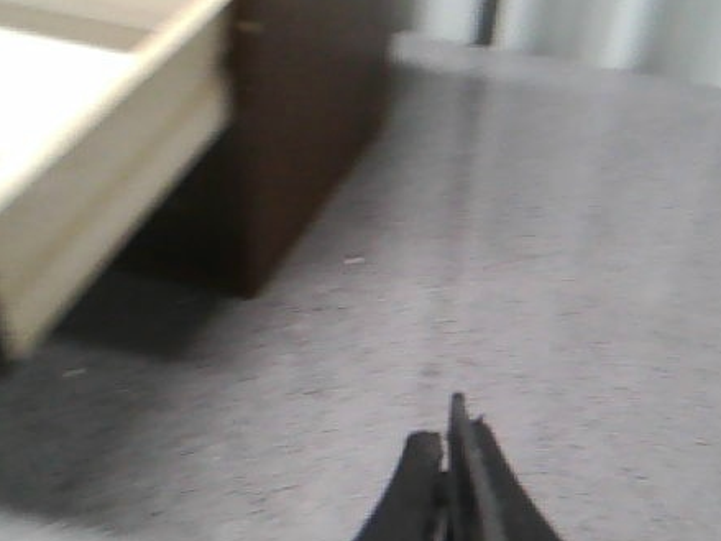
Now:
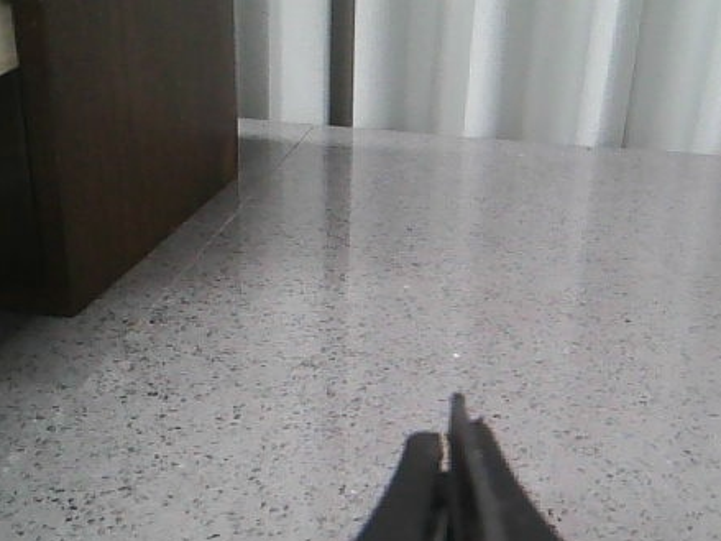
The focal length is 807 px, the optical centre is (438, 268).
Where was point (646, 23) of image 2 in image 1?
out of view
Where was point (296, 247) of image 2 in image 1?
[428, 226]
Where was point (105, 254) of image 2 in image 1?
[274, 244]
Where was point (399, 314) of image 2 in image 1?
[509, 320]
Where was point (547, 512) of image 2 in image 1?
out of view
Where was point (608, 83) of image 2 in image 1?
out of view
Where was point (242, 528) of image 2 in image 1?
hidden
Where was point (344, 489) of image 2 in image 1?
hidden
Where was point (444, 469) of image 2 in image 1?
on the gripper
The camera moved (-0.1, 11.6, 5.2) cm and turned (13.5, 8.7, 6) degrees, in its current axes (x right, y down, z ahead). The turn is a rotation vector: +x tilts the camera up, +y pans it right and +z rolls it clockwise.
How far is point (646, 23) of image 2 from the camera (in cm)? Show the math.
Match in image 1: out of view, so can't triangulate
Depth by eye ≈ 75.4 cm
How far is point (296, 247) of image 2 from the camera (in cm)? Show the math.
Match in image 1: (428, 226)
Lens distortion: small
Without the rotation = (428, 226) rotated by (-13.5, -8.7, -6) degrees = (308, 427)
Shift in y = 427 - 247 = 180 px
Pixels from centre = 427 - 268 = 159 px
Depth = (focal length * move down - pixels from centre * move ahead) / shift = (807 * 11.6 - 159 * 5.2) / 180 = (9361.2 - 826.8) / 180 = 8534.4 / 180 = 47.4 cm
